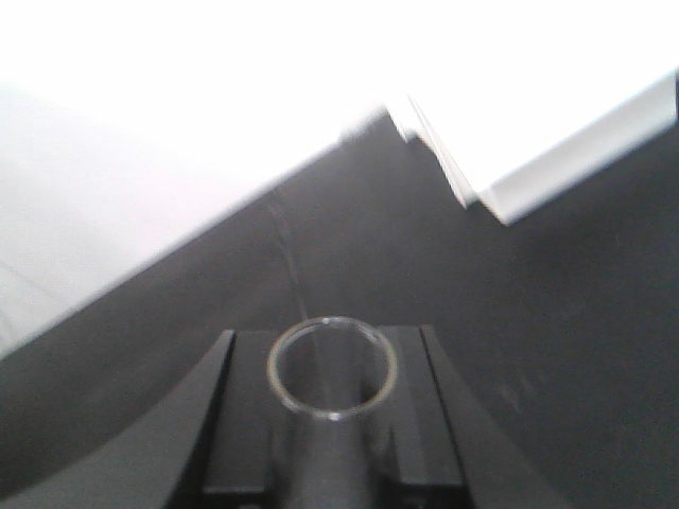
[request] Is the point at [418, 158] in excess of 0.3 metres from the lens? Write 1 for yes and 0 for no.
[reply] 1
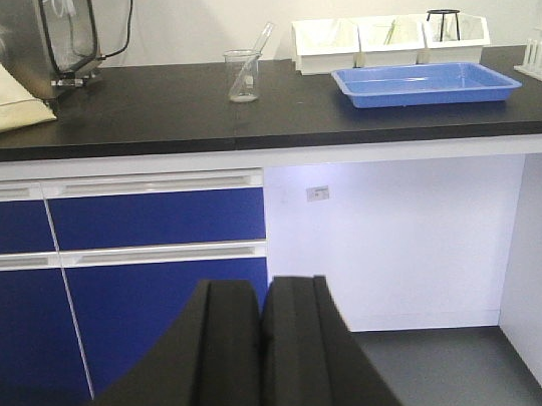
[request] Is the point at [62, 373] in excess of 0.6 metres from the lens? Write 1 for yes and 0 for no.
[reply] 1
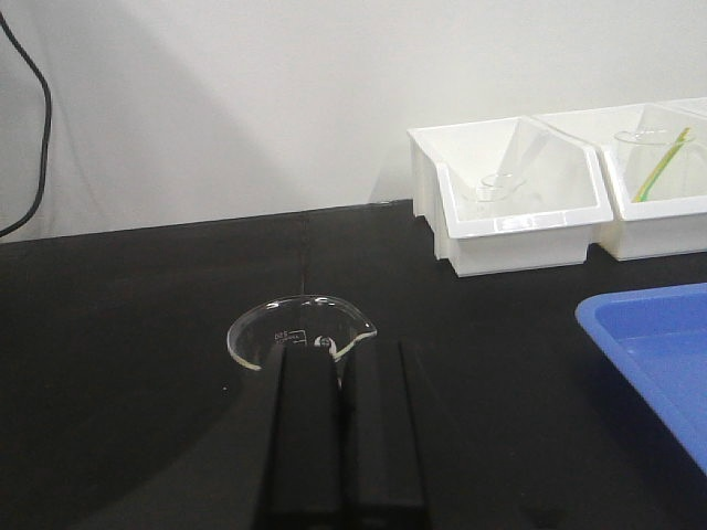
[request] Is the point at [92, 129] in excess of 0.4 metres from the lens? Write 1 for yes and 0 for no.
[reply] 1
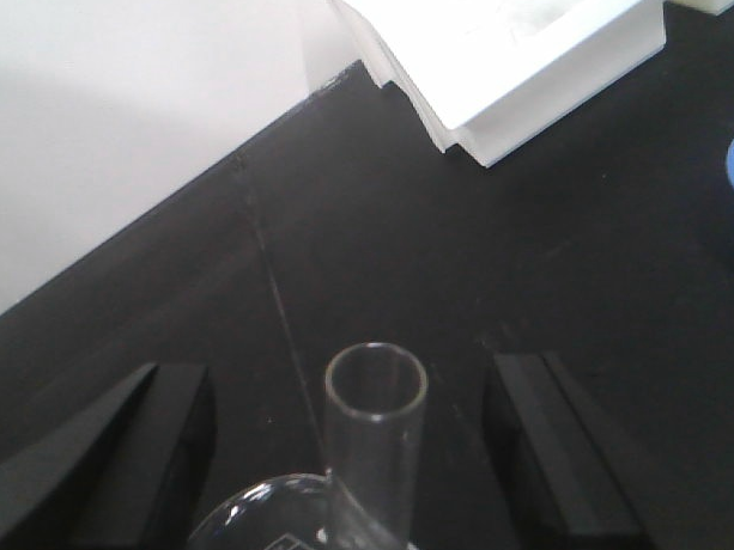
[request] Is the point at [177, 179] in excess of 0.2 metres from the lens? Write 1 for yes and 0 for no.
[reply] 1
